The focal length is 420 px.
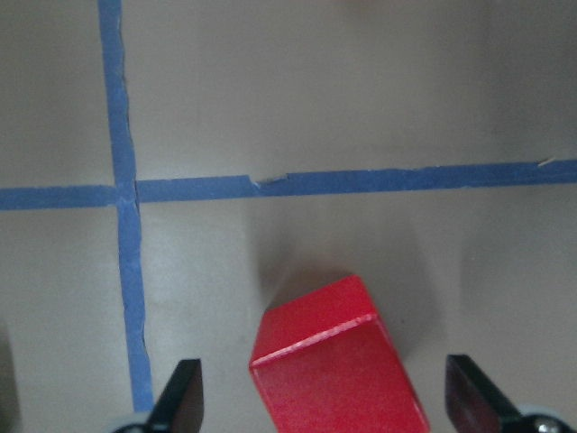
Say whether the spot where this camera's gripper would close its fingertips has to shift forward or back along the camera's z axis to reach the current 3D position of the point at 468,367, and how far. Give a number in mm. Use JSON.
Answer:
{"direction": "back", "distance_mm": 26}

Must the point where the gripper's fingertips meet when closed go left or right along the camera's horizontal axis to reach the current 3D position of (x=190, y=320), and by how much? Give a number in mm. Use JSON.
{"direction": "left", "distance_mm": 57}

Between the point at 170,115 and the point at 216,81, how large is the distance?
25 millimetres

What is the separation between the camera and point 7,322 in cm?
19.5

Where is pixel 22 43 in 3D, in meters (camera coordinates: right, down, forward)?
(-0.115, -0.074, 0.178)

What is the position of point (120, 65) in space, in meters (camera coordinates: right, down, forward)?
(-0.072, -0.064, 0.178)

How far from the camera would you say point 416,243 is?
0.605 ft

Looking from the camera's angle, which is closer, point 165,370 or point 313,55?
point 313,55

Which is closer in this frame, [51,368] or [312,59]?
[312,59]

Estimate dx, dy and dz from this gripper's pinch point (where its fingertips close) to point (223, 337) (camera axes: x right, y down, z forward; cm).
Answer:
(-4.3, -0.2, 3.3)

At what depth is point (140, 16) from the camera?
0.175 meters

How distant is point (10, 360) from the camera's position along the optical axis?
0.649 feet

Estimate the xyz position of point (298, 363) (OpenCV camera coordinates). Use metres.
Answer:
(0.003, 0.051, 0.144)

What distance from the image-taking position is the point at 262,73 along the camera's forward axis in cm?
17.7

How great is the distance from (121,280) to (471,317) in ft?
0.523

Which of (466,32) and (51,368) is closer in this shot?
(466,32)

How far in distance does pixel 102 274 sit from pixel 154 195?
0.044 metres

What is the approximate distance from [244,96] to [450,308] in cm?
13.0

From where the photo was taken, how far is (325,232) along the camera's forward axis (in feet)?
0.607

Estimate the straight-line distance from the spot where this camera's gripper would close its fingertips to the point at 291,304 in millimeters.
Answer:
33

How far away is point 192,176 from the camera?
0.184 m

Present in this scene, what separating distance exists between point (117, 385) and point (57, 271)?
0.198 ft

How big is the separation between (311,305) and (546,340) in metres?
0.110

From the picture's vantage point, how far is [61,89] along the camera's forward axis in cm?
18.0

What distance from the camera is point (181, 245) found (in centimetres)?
18.8
